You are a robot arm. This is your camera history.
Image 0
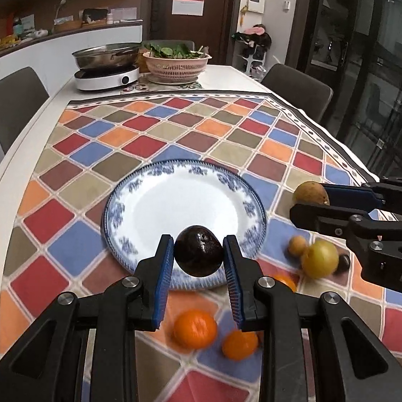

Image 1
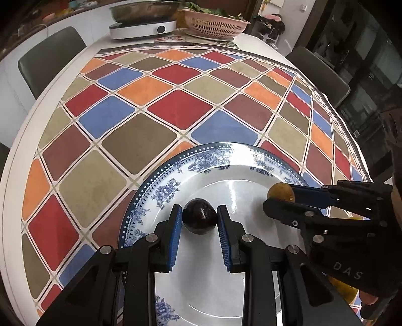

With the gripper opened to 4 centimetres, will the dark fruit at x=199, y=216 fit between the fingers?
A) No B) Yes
B
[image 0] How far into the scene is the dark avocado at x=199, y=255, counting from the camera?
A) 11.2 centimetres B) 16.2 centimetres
A
